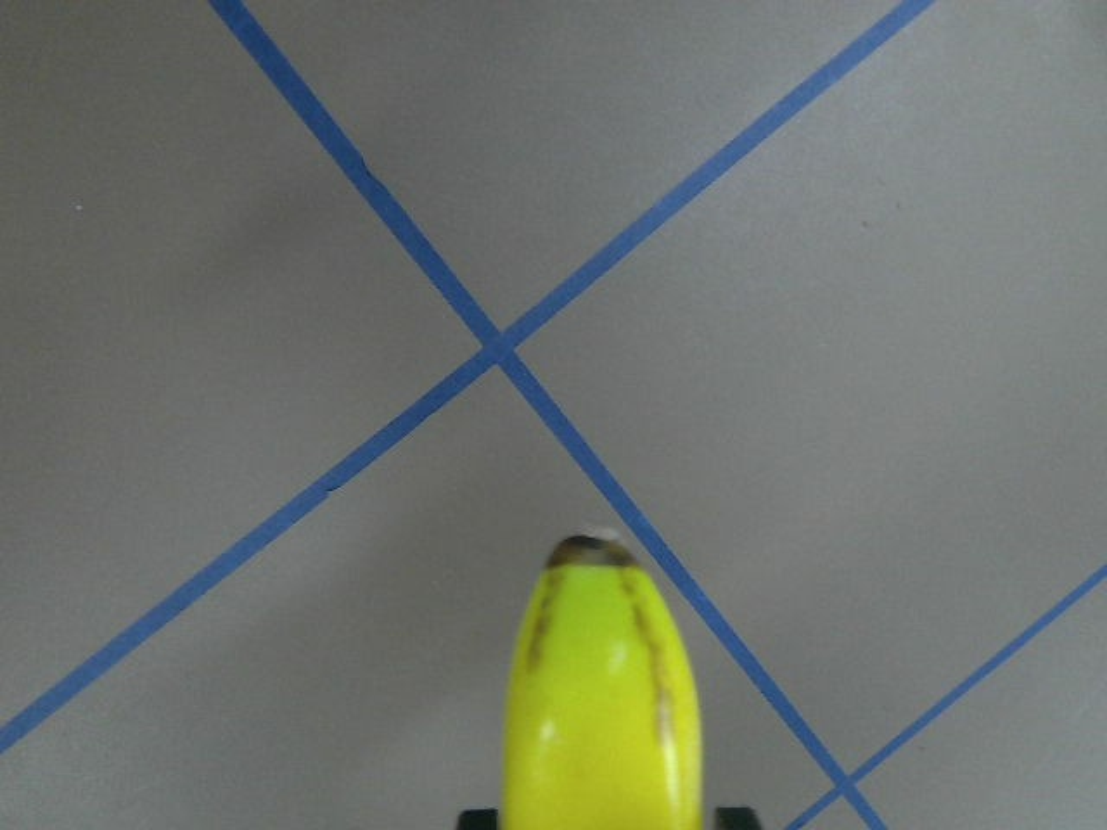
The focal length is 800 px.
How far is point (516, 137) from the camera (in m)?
0.350
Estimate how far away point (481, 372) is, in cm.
37.9
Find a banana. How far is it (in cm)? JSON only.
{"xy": [601, 735], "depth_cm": 15.4}
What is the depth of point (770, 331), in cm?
41.5
